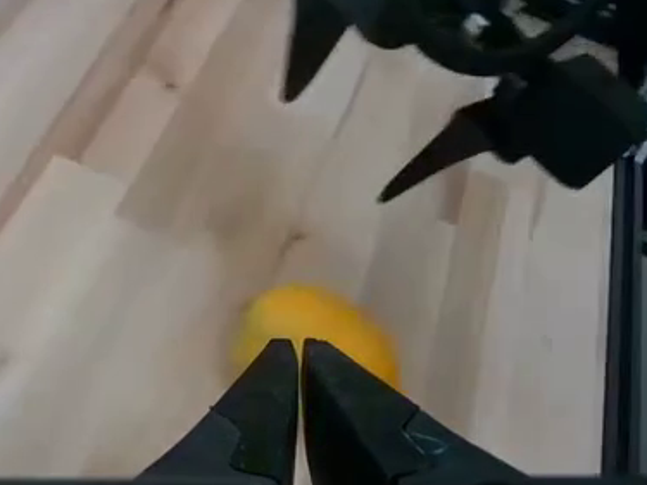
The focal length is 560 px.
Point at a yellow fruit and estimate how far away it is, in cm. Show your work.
Position in the image: (299, 311)
Edges: (242, 325), (391, 341)
Size in pixels = √((391 - 242)² + (341 - 325)²) = 150 px
Actual size ≈ 6.2 cm
Depth = focal length · actual size / size in pixels = 560 · 6.2 / 150 = 23.1 cm
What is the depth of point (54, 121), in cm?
30.5
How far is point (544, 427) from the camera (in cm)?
27.8
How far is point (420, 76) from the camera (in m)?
0.38
